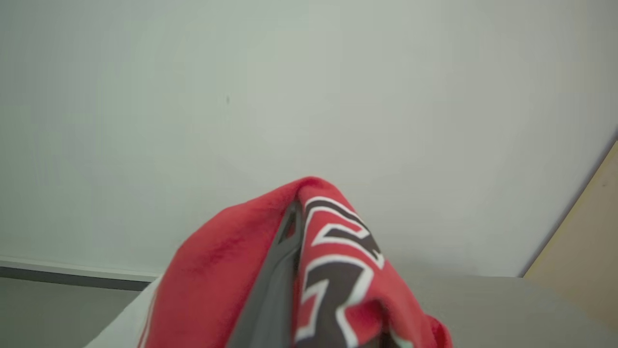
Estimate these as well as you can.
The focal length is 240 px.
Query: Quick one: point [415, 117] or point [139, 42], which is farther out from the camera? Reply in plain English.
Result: point [415, 117]
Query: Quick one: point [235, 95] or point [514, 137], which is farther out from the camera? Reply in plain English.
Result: point [514, 137]
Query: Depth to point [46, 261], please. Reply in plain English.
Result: 59.9cm, roughly.
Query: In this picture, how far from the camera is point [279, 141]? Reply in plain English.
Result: Close to 58.6cm.
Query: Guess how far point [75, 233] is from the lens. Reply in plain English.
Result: About 58.6cm from the camera.
